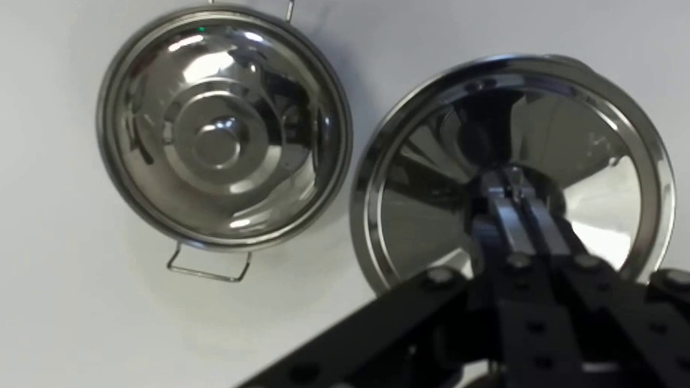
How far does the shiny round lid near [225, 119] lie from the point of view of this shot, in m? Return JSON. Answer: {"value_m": 0.212}
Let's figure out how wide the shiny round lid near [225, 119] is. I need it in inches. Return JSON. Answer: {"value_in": 3.9}
